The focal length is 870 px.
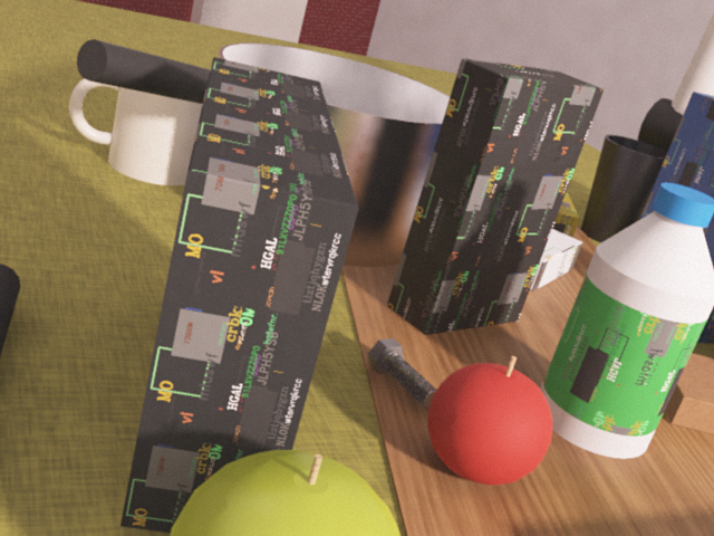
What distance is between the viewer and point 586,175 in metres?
1.130

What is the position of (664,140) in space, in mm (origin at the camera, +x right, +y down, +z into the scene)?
(316, -132, 910)

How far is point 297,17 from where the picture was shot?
2.486m

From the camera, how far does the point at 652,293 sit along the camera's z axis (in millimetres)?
458

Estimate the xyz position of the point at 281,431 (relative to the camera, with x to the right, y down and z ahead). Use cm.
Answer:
(-2.9, 6.3, 33.7)

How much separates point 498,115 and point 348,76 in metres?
0.289

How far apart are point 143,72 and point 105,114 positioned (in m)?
0.389

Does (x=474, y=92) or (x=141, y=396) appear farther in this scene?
(x=474, y=92)

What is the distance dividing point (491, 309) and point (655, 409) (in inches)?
5.82

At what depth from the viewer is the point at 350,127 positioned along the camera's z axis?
1.972ft

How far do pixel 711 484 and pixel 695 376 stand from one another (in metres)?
0.096

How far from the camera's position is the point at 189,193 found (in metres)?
0.293

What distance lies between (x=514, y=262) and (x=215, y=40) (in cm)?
86.8

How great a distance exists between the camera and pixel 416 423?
474 mm

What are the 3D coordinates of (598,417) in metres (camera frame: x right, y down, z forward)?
(0.133, 0.082, 0.487)

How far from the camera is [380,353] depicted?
50.6 centimetres

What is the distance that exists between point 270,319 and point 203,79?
10.09 inches

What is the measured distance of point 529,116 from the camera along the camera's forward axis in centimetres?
53.7

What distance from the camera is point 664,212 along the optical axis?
0.466 m

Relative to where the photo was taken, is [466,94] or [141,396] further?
[466,94]
